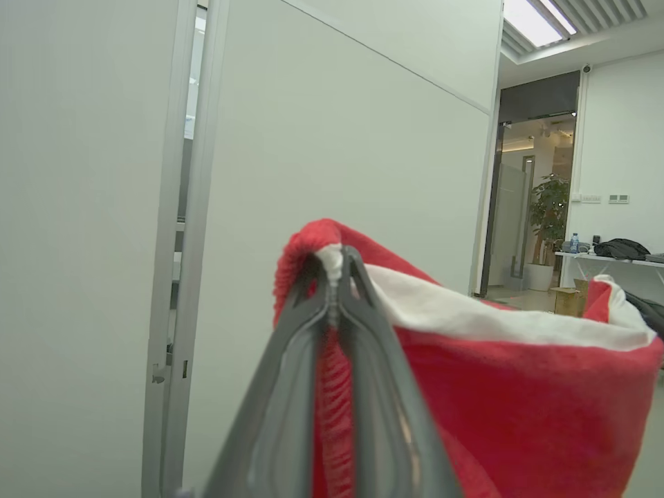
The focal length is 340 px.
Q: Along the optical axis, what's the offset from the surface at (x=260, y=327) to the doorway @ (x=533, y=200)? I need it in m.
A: Something like 3.08 metres.
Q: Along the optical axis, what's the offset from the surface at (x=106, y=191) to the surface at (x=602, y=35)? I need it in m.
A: Something like 2.07 metres.
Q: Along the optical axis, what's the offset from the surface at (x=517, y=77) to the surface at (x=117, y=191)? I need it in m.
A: Something like -2.79 metres.
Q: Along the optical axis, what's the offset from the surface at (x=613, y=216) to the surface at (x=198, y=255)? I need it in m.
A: Something like -2.38 metres.
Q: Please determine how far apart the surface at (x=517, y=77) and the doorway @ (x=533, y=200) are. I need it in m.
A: I get 1.35 metres.
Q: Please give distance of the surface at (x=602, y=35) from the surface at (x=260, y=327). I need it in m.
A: 3.55 metres or so.
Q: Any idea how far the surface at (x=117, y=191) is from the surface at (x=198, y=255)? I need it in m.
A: 0.18 metres
